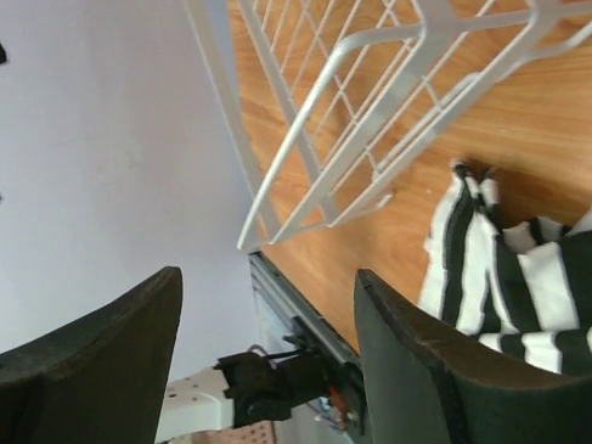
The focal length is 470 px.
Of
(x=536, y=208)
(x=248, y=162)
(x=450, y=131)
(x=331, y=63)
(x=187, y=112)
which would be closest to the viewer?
(x=331, y=63)

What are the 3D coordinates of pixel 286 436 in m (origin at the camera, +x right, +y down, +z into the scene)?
(-0.021, 0.458, 1.011)

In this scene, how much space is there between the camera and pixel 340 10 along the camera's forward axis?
41.5 cm

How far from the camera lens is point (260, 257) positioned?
865 millimetres

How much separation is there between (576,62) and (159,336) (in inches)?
9.19

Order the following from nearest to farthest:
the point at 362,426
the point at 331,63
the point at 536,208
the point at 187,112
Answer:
the point at 331,63, the point at 536,208, the point at 362,426, the point at 187,112

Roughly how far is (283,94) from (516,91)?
232 mm

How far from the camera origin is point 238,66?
0.709m

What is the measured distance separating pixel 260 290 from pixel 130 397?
799 millimetres

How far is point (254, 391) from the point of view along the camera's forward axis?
1.906 ft

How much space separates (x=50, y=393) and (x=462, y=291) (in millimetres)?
315

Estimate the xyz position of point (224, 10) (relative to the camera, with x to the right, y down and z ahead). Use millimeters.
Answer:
(-111, -327, 722)

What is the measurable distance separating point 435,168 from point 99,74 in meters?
0.558

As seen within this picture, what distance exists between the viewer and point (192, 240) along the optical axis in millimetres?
851

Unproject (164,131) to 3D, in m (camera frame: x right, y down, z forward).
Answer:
(-0.214, -0.146, 0.764)

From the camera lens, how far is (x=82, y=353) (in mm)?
80

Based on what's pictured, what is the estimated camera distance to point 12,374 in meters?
0.066

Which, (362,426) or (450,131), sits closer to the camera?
(450,131)

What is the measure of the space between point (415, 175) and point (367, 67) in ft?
0.335

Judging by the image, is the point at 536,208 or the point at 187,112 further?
the point at 187,112

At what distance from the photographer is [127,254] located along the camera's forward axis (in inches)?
31.92

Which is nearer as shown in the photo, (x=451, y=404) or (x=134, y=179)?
(x=451, y=404)

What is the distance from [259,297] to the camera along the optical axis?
0.917m
